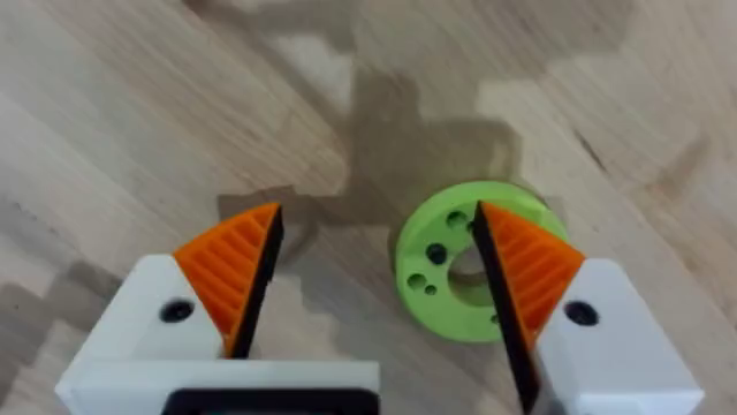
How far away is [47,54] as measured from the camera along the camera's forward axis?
192 mm

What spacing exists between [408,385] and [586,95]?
0.19 m

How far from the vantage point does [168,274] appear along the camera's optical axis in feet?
0.43

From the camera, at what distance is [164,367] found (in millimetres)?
100

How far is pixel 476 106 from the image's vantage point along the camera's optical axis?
0.662 ft

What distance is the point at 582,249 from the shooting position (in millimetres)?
230

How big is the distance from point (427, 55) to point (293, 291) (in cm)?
14.4

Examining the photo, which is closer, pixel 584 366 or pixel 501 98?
pixel 584 366

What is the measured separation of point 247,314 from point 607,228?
0.19 m

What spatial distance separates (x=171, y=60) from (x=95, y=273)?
12.7cm

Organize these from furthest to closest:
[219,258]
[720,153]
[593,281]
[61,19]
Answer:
[720,153] > [61,19] > [219,258] > [593,281]

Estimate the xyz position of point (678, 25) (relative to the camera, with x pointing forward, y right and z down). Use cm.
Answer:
(19.0, 13.8, -8.0)

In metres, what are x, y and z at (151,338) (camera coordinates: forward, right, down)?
(0.111, -0.059, 0.036)

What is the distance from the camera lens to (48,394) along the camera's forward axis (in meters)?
0.26

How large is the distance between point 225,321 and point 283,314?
0.412ft

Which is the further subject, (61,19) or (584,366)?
(61,19)

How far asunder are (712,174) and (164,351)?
257 mm

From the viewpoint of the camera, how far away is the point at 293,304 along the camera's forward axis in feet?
0.79

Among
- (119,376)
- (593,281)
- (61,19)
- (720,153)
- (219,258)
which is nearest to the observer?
(119,376)

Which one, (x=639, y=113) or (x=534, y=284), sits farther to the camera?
(x=639, y=113)

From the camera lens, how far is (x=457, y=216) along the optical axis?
8.16 inches

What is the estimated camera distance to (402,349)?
0.25 m

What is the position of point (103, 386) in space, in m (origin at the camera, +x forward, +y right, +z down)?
(0.097, -0.063, 0.043)
